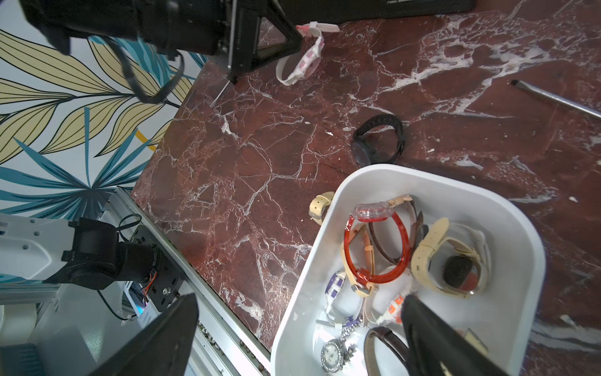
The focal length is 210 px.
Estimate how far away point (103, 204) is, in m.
0.59
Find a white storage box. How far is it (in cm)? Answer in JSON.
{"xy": [497, 314], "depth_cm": 19.0}
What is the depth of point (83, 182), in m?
0.55
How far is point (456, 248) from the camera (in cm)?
21.2
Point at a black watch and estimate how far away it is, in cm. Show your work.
Pixel: (366, 154)
Opposite edges: (350, 143), (403, 136)
Span in pixels = √((403 − 350)² + (143 − 136)²) = 53 px
Real span ≈ 7.1 cm
Distance from the camera = focal length × real span ÷ span in pixels = 210 × 7.1 ÷ 53 = 28.1 cm
